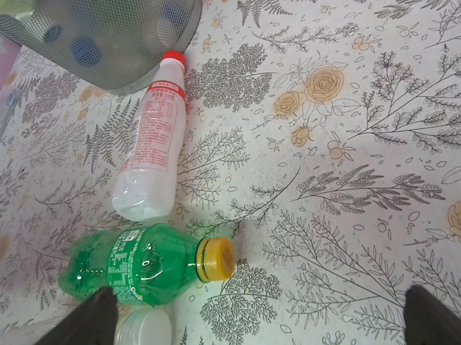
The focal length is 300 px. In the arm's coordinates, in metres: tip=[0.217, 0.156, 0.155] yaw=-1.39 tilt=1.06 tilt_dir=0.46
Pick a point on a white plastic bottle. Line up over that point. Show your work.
White plastic bottle: pixel (147, 180)
Spot straight below the gripper: (349, 312)
Error right in the image ≈ -0.154 m
Error up in the image ≈ 0.099 m
Image right, in the arm's axes = (cos(yaw), sin(yaw)) = (cos(-1.39), sin(-1.39)) = (0.180, -0.984)
Image up, in the arm's axes = (-sin(yaw), cos(yaw)) = (0.984, 0.180)
Move = error right * image right + error up * image up = -0.154 * (0.180, -0.984) + 0.099 * (0.984, 0.180) = (0.070, 0.169) m
Target = tip + move = (0.217, 0.156) + (0.070, 0.169) = (0.287, 0.325) m
Distance to move = sqrt(0.070^2 + 0.169^2) = 0.183 m
Lined up before the move (within 0.02 m)? 0.183 >= 0.02, so no
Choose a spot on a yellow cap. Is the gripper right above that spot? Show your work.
Yellow cap: pixel (217, 251)
Spot straight below the gripper: (349, 312)
Error right in the image ≈ -0.085 m
Error up in the image ≈ 0.039 m
Image right, in the arm's axes = (cos(yaw), sin(yaw)) = (cos(-1.39), sin(-1.39)) = (0.180, -0.984)
Image up, in the arm's axes = (-sin(yaw), cos(yaw)) = (0.984, 0.180)
Move = error right * image right + error up * image up = -0.085 * (0.180, -0.984) + 0.039 * (0.984, 0.180) = (0.023, 0.091) m
Target = tip + move = (0.217, 0.156) + (0.023, 0.091) = (0.240, 0.247) m
Distance to move = sqrt(0.023^2 + 0.091^2) = 0.094 m
Lined up (within 0.02 m)? 0.094 >= 0.02, so no
